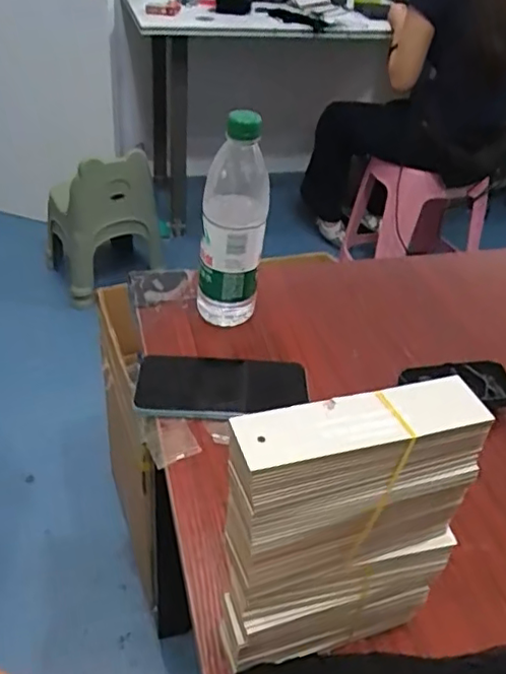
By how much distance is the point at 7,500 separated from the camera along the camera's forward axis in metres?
1.306

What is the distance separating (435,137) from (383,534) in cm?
162.3

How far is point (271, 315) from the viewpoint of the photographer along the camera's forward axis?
721 millimetres

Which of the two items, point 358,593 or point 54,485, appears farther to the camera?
point 54,485

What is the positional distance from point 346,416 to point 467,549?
0.829ft

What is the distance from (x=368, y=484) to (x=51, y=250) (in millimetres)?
1768

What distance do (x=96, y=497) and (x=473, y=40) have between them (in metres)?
1.416

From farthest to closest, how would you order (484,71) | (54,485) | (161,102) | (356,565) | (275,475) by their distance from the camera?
(161,102)
(484,71)
(54,485)
(356,565)
(275,475)

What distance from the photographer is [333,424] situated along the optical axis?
0.951 feet

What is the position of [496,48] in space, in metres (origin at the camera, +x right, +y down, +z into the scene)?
(0.612, -0.727, 1.505)

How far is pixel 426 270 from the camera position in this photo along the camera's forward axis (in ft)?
2.480

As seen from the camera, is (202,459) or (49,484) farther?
(49,484)

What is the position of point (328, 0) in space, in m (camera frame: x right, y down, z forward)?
(0.243, -1.079, 1.896)

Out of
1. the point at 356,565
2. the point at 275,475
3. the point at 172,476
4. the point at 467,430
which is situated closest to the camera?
the point at 275,475

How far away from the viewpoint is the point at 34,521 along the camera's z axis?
126.5 centimetres

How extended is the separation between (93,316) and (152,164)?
869mm

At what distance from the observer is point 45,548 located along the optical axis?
123.3cm

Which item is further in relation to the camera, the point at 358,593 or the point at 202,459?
the point at 202,459

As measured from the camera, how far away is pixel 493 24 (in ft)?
4.780

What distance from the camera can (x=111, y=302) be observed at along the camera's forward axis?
1088 mm

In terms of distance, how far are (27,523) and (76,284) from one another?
0.747m

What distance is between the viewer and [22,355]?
1.962 m

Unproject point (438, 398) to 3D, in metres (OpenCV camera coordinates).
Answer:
(0.092, 0.030, 0.309)
